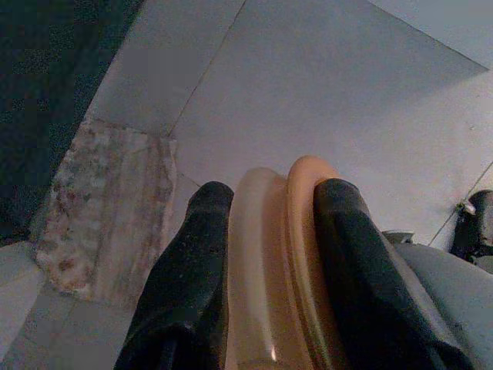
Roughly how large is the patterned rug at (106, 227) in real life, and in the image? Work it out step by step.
Real span ≈ 41.5 cm
Opposite edges: (90, 300), (128, 129)
Apparent span = √((128 - 90)² + (300 - 129)²) = 175 px
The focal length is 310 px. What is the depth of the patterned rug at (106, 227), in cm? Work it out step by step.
Depth = focal length · real span / apparent span = 310 · 41.5 / 175 = 73.5 cm
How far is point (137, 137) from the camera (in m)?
0.69
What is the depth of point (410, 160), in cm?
64.0
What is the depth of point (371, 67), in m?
0.62
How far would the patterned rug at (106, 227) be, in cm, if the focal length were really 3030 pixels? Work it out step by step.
Depth = focal length · real span / apparent span = 3030 · 41.5 / 175 = 718.5 cm
